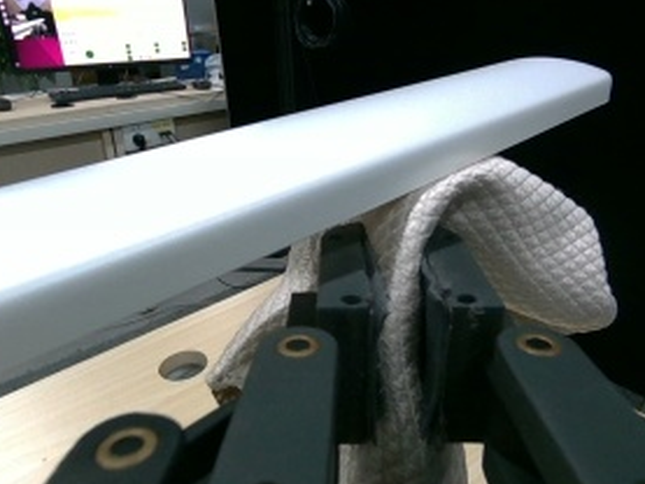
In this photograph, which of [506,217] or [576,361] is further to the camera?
[506,217]

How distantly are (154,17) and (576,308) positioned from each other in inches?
81.85

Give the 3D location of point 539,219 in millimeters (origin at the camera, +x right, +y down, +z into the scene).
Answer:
(47, -5, 108)

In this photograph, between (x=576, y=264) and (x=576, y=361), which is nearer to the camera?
(x=576, y=361)

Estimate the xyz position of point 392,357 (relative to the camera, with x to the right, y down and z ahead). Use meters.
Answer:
(0.012, 0.019, 0.085)

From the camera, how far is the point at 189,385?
0.508m

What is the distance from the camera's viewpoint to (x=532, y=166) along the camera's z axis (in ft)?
3.683

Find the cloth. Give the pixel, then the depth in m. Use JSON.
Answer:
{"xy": [518, 243], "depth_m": 0.110}

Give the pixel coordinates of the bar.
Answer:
(203, 219)

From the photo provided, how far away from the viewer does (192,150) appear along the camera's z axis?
0.079m

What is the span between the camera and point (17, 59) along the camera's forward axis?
5.671ft

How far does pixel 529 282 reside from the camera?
0.117 metres

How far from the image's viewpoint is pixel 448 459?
0.283ft

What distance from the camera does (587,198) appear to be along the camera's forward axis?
41.39 inches

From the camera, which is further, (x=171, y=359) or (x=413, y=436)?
(x=171, y=359)

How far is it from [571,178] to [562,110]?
41.96 inches

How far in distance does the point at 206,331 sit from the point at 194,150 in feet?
1.775

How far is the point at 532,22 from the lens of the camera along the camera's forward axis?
3.344 feet

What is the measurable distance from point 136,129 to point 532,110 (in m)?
1.694
